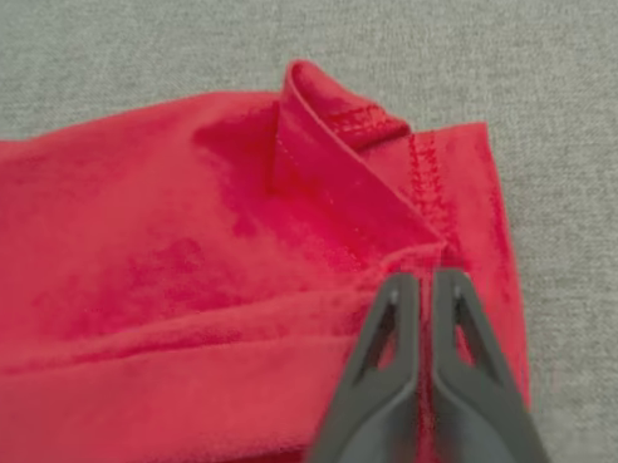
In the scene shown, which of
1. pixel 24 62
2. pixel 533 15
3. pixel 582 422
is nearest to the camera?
pixel 582 422

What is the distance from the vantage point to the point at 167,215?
13.0 centimetres

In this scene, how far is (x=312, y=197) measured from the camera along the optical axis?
12.8 cm

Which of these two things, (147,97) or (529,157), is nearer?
(529,157)

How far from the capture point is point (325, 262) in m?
0.123

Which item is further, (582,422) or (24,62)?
(24,62)

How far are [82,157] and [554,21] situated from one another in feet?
0.429

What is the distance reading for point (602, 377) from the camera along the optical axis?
109 millimetres

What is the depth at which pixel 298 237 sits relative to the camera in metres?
0.127

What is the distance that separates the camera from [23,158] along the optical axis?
145 mm

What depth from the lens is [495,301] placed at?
117 millimetres

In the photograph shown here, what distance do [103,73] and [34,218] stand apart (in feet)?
0.235

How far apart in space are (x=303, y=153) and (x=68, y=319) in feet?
0.183

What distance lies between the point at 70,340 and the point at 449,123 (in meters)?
0.098

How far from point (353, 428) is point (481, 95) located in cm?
11.3

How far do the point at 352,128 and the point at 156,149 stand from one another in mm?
42

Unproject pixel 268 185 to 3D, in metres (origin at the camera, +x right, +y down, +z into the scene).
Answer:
(-0.008, -0.010, 0.133)

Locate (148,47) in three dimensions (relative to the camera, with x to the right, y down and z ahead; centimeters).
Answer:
(-4.8, -5.6, 19.8)

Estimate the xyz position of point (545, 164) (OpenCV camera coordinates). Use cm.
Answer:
(5.6, -1.6, 14.1)

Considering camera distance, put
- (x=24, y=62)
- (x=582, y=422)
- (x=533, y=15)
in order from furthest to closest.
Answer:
(x=24, y=62)
(x=533, y=15)
(x=582, y=422)

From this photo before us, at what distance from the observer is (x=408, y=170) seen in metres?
0.131

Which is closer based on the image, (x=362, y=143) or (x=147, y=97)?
(x=362, y=143)

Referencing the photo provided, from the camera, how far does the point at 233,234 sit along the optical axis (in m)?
0.128
